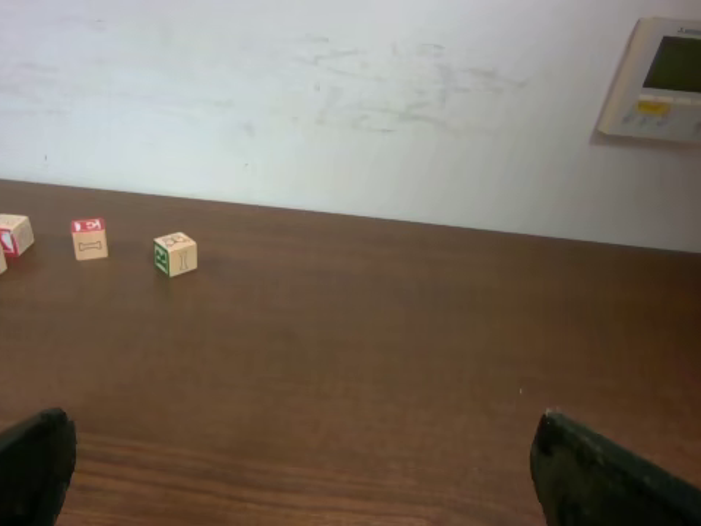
The distance from the camera to the wall panel near (688, 81) is 55 cm.
In the depth comparison of the surface at (558, 180) and the surface at (526, 392), the closer one is the surface at (526, 392).
The additional distance from the camera to the surface at (498, 59), beyond the surface at (156, 253), is 10 cm.
The surface at (598, 320) is at a depth of 49 cm.
Measured from the camera, the surface at (308, 475) is 28 cm away.
The camera is separated from the surface at (643, 40) by 53 cm.
